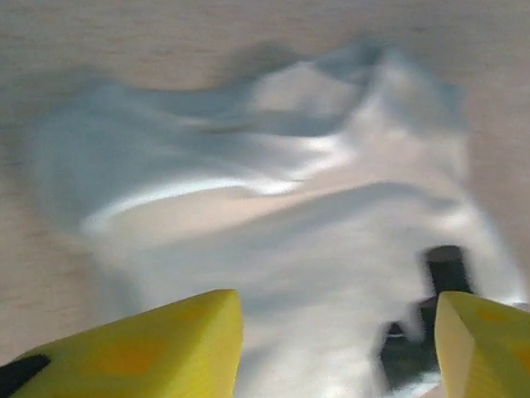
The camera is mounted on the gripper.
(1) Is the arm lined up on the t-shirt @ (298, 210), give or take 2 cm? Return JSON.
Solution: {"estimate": false}
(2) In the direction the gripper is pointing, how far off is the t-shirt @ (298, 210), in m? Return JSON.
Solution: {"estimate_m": 0.102}
